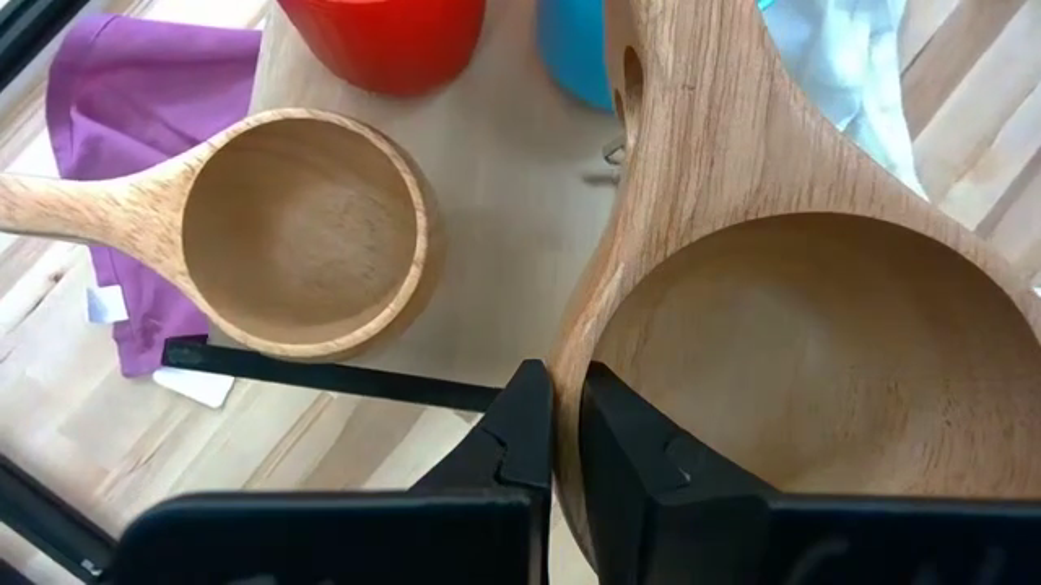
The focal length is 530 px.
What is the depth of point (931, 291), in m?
0.11
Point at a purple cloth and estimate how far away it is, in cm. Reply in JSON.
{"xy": [150, 88], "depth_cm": 36.4}
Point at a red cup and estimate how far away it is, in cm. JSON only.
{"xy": [396, 46], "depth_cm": 19.1}
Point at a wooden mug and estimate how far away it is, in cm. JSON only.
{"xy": [280, 220], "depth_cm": 22.6}
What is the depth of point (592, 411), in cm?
8.2
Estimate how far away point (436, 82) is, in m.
0.23
